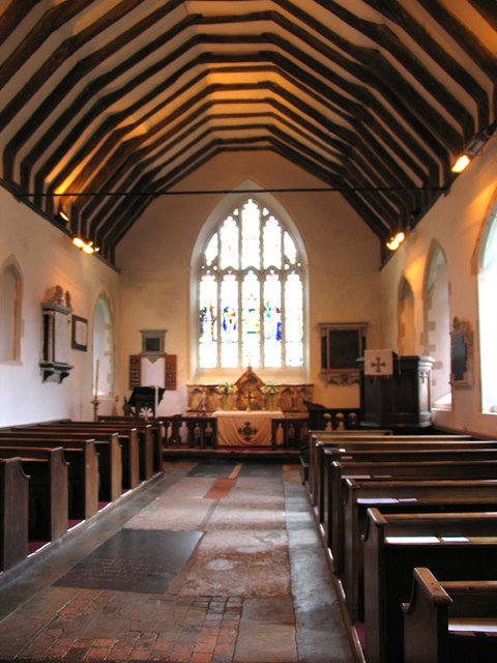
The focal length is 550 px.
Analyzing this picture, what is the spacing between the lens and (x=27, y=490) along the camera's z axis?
3982 mm

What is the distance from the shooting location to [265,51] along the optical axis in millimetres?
9312

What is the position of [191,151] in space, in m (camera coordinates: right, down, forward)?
(-1.30, -4.08, 12.44)

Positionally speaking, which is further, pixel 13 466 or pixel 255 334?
pixel 255 334

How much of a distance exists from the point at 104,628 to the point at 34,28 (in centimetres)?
655

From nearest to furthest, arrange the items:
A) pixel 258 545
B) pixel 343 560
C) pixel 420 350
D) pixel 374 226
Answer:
pixel 343 560, pixel 258 545, pixel 420 350, pixel 374 226

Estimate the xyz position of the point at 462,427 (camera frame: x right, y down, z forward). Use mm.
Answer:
(2795, 1252, 7160)

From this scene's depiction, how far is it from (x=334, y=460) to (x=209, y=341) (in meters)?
9.50

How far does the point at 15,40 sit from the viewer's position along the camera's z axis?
6.61 meters

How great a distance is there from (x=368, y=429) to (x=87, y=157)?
6.57m

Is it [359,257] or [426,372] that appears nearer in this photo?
[426,372]

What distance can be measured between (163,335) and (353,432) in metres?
7.18

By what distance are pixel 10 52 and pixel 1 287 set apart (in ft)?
9.98

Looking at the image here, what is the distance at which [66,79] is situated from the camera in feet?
25.2

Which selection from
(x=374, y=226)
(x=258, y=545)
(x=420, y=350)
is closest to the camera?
(x=258, y=545)

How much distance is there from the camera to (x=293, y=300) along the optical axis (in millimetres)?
13609

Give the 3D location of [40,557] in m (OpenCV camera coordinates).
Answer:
(-1.55, 1.69, 4.09)

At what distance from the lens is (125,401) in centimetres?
1170

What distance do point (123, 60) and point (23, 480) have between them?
6656 mm

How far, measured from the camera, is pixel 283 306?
44.7ft

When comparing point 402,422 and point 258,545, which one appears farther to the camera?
point 402,422

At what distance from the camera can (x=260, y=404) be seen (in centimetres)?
1250

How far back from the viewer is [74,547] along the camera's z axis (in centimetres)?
444
